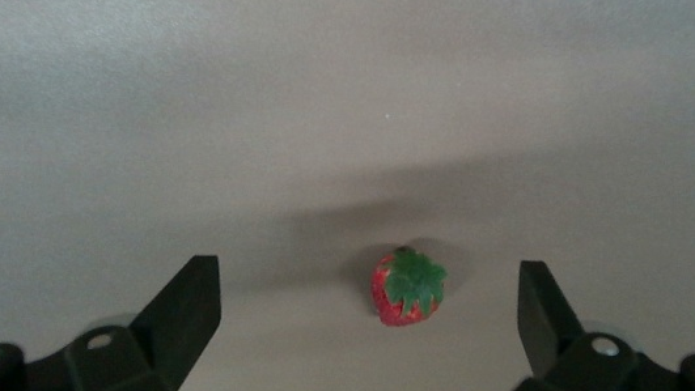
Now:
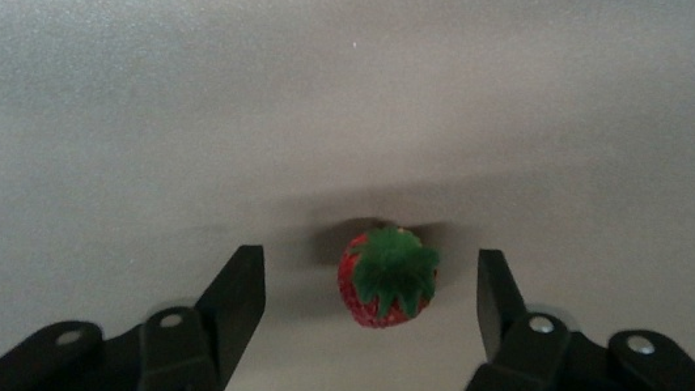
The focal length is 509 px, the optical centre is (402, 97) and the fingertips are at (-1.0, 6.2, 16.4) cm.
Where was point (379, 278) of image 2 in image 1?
[404, 284]
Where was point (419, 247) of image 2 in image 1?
[434, 258]
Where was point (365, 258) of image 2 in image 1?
[394, 271]
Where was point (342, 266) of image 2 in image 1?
[374, 277]
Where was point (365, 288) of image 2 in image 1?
[394, 293]
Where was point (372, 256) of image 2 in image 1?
[399, 270]
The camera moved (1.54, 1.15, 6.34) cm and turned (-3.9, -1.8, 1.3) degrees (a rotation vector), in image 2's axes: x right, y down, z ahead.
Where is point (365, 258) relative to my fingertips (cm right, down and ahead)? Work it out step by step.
Same point in image 1: (394, 271)
Lens distortion: small
Without the rotation = (394, 271) rotated by (3.9, 1.8, -1.3) degrees = (413, 233)
Disparity in x = 413 - 365 = 48 px
Pixels from centre = 413 - 402 = 11 px
Depth = (focal length * move right - pixels from centre * move ahead) / disparity = (509 * 1.54 - 11 * 6.34) / 48 = (783.86 - 69.74) / 48 = 714.12 / 48 = 14.9 cm
Right of the camera = (x - centre x) * depth / focal length = (365 - 402) * 14.9 / 509 = -1.1 cm
Down from the camera = (y - centre y) * depth / focal length = (258 - 97) * 14.9 / 509 = 4.7 cm
From the fingertips = (right, down, depth) - fingertips = (-1.1, 4.7, 14.9) - (-1.0, 6.2, 16.4) = (-0.1, -1.5, -1.5) cm
Between the fingers? maybe
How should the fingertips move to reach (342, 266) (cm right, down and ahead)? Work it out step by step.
Same point in image 1: (374, 277)
Lens distortion: small
Without the rotation = (374, 277) rotated by (3.9, 1.8, -1.3) degrees = (394, 239)
Disparity in x = 394 - 342 = 52 px
Pixels from centre = 394 - 402 = -8 px
Depth = (focal length * move right - pixels from centre * move ahead) / disparity = (509 * 1.54 - (-8) * 6.34) / 52 = (783.86 - (-50.72)) / 52 = 834.58 / 52 = 16.0 cm
Right of the camera = (x - centre x) * depth / focal length = (342 - 402) * 16.0 / 509 = -1.9 cm
Down from the camera = (y - centre y) * depth / focal length = (266 - 97) * 16.0 / 509 = 5.3 cm
From the fingertips = (right, down, depth) - fingertips = (-1.9, 5.3, 16.0) - (-1.0, 6.2, 16.4) = (-0.9, -0.9, -0.4) cm
Between the fingers? yes
